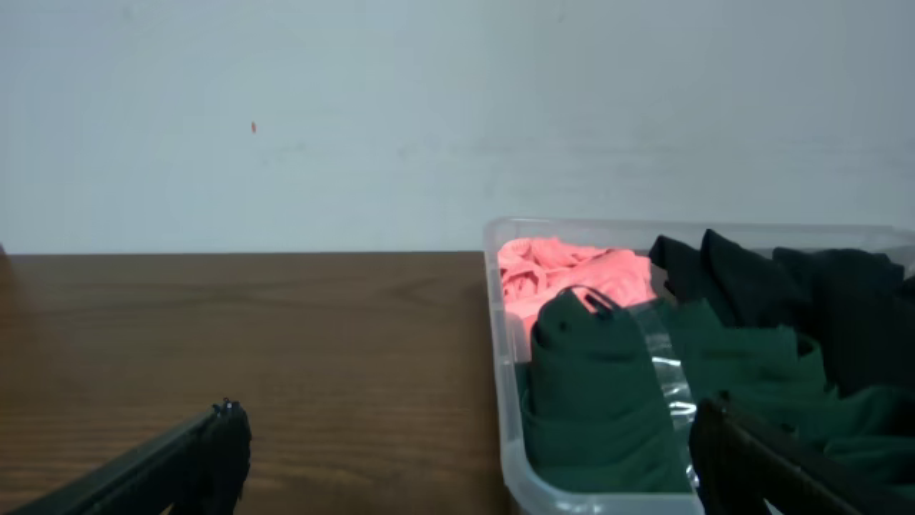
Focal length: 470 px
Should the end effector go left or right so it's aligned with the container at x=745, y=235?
right
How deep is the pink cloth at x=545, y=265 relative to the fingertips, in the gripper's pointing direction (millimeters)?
~280 millimeters
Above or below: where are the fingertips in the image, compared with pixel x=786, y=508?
above
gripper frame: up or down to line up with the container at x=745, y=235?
down
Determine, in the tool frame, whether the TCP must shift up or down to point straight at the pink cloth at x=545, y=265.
down
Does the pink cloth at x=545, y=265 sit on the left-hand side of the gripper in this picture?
no
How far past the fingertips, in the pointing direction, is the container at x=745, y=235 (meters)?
~0.308 meters
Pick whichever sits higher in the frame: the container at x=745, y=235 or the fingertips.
the container at x=745, y=235
